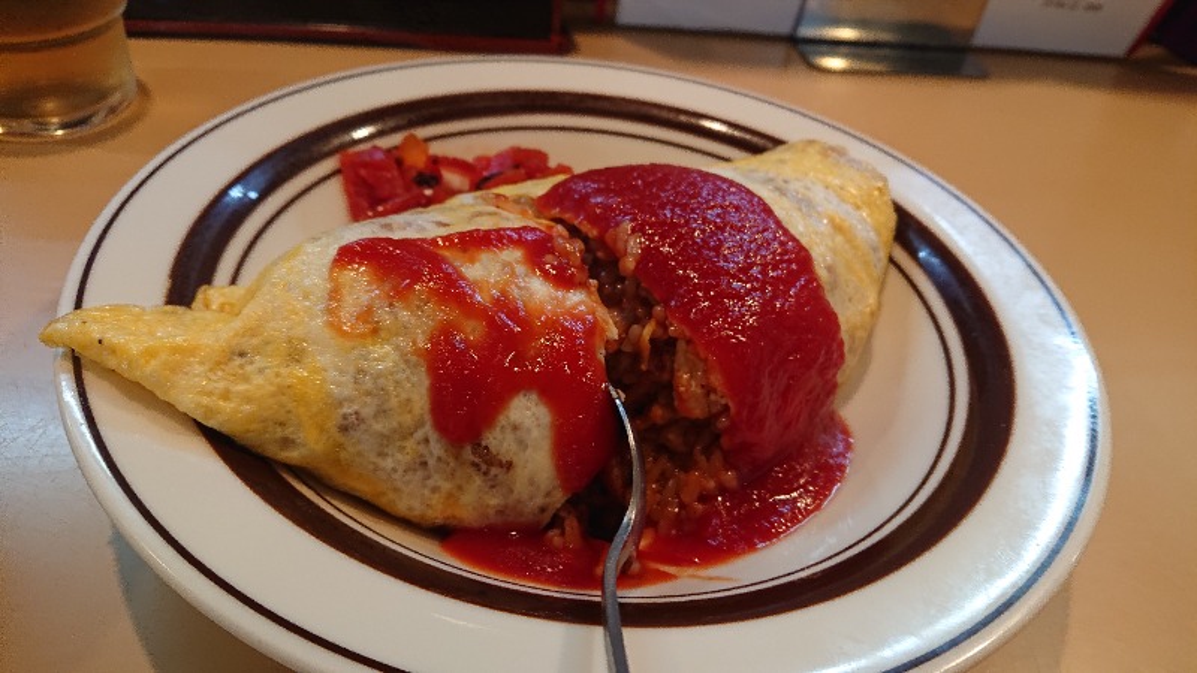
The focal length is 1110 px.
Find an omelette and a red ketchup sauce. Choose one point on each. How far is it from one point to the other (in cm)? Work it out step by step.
Omelette: pixel (531, 338), depth: about 25.6 cm
Red ketchup sauce: pixel (711, 308), depth: about 27.1 cm
Gap in the image plane: about 4.4 cm
Depth gap = 27.1 - 25.6 = 1.5 cm
Distance = sqrt(gap in the image plane^2 + depth gap^2) = sqrt(4.4^2 + 1.5^2) = 4.6 cm
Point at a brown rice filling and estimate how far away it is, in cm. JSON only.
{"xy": [651, 410], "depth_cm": 27.8}
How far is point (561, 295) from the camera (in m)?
0.27
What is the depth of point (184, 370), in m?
0.23
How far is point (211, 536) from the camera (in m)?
0.21
